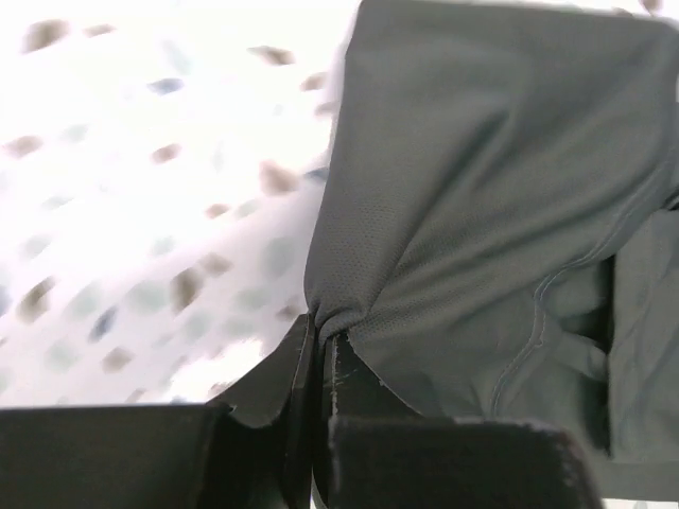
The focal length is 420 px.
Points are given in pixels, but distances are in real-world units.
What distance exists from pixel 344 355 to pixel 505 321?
137 mm

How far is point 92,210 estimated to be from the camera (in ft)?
0.663

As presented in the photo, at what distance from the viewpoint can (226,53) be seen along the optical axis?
0.198m

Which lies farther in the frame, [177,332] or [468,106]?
[177,332]

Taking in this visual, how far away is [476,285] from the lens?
202 mm

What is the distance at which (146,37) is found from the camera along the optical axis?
0.635ft

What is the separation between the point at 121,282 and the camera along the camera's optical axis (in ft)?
0.683

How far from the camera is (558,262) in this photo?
0.679 ft

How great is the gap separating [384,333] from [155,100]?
0.514ft

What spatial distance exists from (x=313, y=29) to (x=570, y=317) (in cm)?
20.1

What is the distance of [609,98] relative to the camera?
0.676 ft

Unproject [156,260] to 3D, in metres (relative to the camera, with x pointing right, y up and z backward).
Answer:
(-0.096, -0.001, -0.208)

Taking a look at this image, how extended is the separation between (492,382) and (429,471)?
0.206m

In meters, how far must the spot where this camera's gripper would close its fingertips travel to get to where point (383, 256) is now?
0.037

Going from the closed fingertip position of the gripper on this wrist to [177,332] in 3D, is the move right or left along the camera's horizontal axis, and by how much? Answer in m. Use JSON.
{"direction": "left", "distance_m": 0.080}

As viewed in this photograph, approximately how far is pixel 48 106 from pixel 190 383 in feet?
0.500

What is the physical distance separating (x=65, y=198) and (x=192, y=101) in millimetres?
78

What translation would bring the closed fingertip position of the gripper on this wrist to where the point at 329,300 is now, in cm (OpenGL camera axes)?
(0.2, 0.9, -0.1)

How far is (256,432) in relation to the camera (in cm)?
4.2

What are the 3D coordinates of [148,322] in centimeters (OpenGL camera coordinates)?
(-10.2, -3.4, -21.2)

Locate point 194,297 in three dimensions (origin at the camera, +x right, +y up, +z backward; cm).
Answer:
(-7.8, -2.0, -21.3)

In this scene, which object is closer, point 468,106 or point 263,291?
point 468,106

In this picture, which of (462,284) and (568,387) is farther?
(568,387)

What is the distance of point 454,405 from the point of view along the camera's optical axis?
0.216 metres

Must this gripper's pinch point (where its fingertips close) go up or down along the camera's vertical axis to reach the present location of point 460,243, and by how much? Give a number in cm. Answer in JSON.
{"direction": "up", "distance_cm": 3.1}
